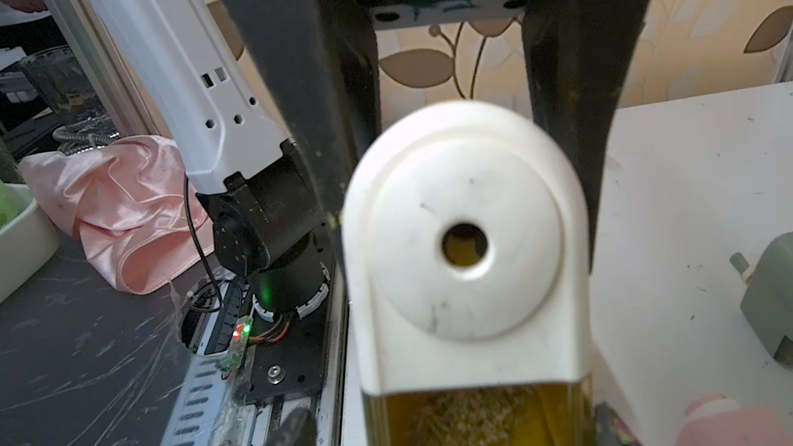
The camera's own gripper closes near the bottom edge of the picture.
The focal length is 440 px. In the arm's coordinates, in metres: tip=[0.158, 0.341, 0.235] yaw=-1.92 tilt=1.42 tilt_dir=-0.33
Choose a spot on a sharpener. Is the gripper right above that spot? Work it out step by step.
Sharpener: pixel (465, 340)
Where the gripper would land: (455, 438)
Error right in the image: about 0.004 m
Error up in the image: about 0.005 m
Image right, in the arm's axes = (cos(yaw), sin(yaw)) = (cos(-1.92), sin(-1.92)) = (-0.342, -0.940)
Image up, in the arm's axes = (-sin(yaw), cos(yaw)) = (0.940, -0.342)
Move = error right * image right + error up * image up = 0.004 * (-0.342, -0.940) + 0.005 * (0.940, -0.342) = (0.003, -0.005) m
New position = tip + move = (0.158, 0.341) + (0.003, -0.005) = (0.161, 0.336) m
Distance to move = sqrt(0.003^2 + (-0.005)^2) = 0.006 m
Lined up (within 0.02 m)? 0.006 < 0.02, so yes
